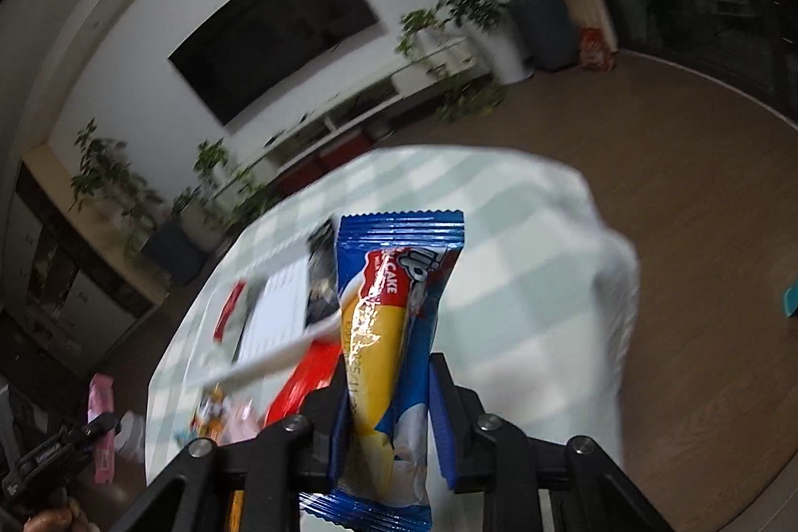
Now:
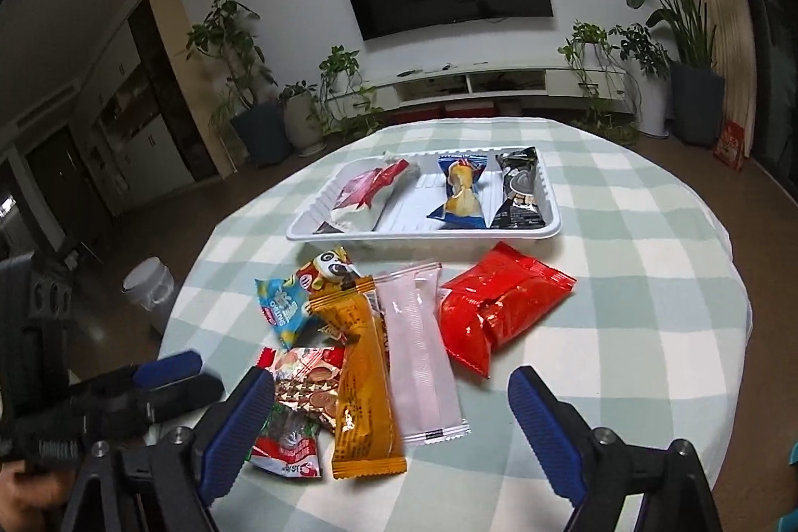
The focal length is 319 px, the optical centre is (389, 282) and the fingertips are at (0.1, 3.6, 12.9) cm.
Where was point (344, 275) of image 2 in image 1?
[217, 415]
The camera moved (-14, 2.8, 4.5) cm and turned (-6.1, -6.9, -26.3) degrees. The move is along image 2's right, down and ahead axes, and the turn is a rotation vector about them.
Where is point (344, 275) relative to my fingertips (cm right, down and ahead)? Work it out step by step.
In image 1: (217, 415)
Lens distortion: too large to triangulate
Estimated depth ≈ 24.4 cm
Right of the camera = (x − centre x) × depth / focal length = (344 − 389) × 24.4 / 319 = -3.4 cm
Down from the camera = (y − centre y) × depth / focal length = (275 − 282) × 24.4 / 319 = -0.5 cm
Offset = (right, down, depth) − fingertips = (-3.4, -0.5, 24.4) − (0.1, 3.6, 12.9) = (-3.5, -4.1, 11.5) cm
If I closed now, would that point be between the fingertips? no
